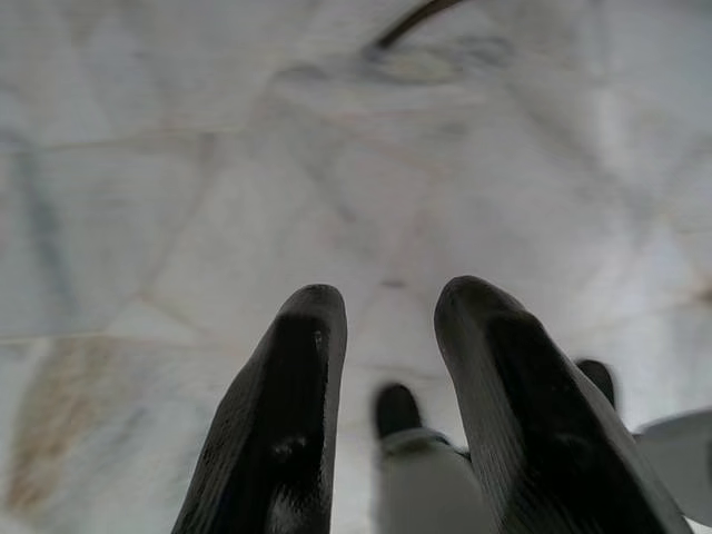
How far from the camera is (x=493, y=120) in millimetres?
759

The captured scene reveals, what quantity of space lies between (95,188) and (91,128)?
0.11 metres

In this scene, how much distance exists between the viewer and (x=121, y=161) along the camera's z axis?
0.79 metres

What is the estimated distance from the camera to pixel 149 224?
2.528ft

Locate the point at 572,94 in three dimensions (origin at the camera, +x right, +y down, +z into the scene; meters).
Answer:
(0.359, -0.298, 0.766)

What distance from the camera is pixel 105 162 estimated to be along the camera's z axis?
0.79 m

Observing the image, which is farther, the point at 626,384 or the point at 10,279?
the point at 10,279

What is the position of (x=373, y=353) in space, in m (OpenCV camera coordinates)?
(0.018, 0.124, 0.667)

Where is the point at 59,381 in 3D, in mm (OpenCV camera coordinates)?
(-473, 176, 708)

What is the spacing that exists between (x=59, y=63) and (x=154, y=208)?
1.109 ft

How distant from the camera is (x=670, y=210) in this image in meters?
0.70

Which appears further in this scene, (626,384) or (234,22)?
(234,22)

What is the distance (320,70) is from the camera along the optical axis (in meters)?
0.78

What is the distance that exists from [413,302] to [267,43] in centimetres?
52.1

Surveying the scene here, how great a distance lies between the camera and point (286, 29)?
0.80m

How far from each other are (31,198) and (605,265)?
3.166 ft

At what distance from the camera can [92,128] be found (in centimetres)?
80.3

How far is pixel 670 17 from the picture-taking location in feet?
2.58

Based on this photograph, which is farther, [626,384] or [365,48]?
[365,48]

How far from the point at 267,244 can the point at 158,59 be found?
0.41 metres

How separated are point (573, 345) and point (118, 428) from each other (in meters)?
0.68
